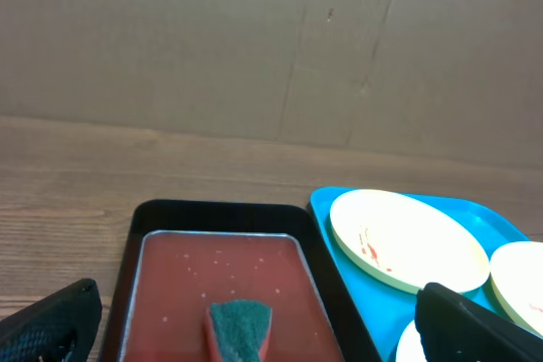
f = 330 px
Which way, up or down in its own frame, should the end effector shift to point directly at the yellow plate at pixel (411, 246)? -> down
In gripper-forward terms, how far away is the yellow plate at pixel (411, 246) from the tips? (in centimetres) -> 26.0 centimeters
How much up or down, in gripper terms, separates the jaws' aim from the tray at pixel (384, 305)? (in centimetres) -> down 17.9 centimeters
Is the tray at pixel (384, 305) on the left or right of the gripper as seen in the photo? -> right
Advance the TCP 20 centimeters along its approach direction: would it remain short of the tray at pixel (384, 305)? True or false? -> false
